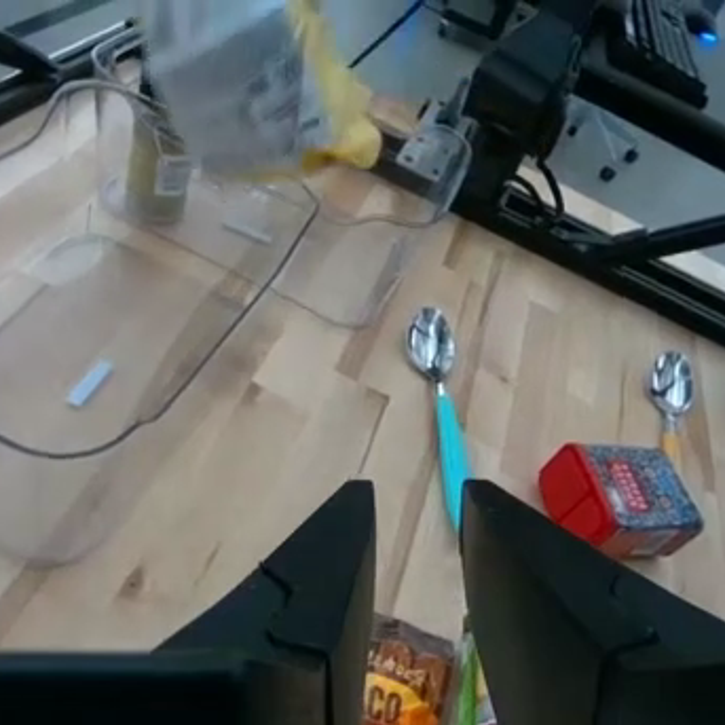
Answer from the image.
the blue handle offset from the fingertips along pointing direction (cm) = 32.6
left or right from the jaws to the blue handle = right
